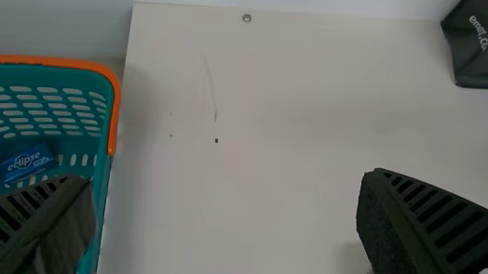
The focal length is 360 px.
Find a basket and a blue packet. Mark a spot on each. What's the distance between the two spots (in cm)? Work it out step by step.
Basket: pixel (16, 103), depth ≈ 49.8 cm
Blue packet: pixel (33, 160), depth ≈ 55.7 cm
Offset across the image ≈ 8.1 cm
Depth offset = 55.7 − 49.8 = 5.9 cm
Straight-line distance = √(offset across the image² + depth offset²) = √(8.1² + 5.9²) = 10.0 cm
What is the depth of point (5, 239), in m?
0.083
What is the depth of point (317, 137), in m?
0.493
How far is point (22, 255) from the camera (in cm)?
7.7
